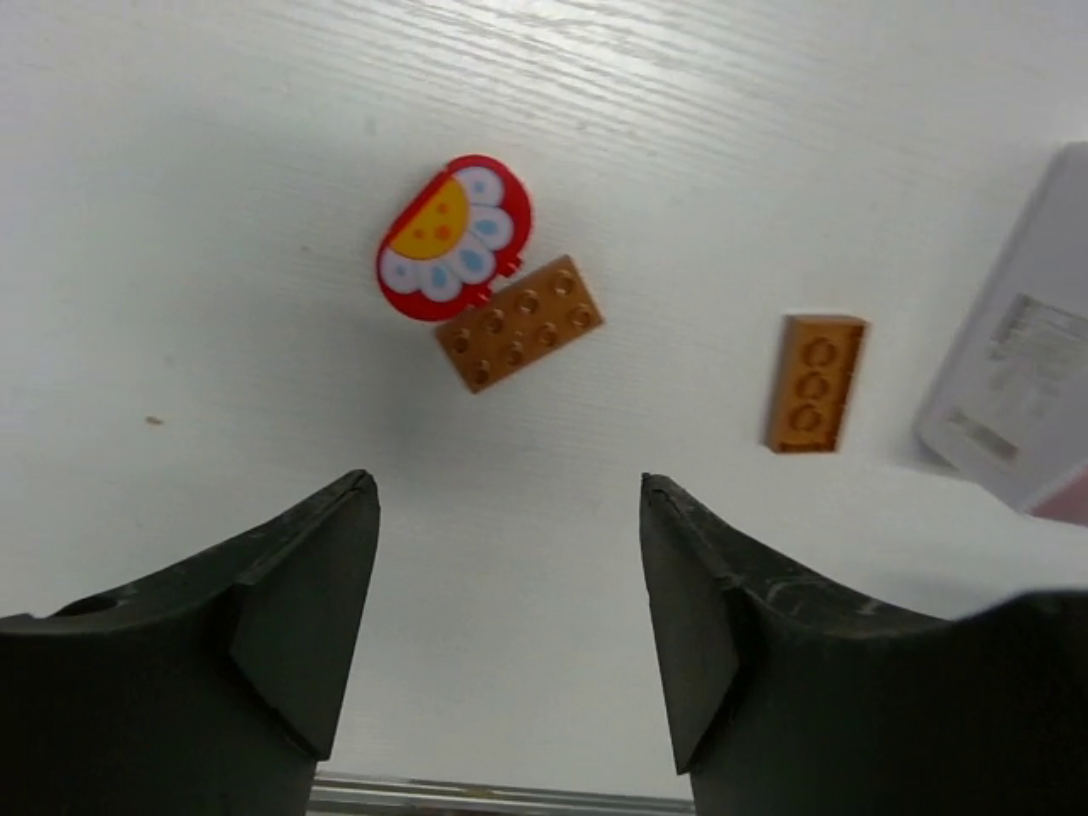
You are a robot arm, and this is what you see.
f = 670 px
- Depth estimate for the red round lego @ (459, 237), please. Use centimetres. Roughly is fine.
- 23 cm
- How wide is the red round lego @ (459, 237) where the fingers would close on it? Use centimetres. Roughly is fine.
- 4 cm
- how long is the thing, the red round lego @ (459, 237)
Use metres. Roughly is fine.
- 0.06 m
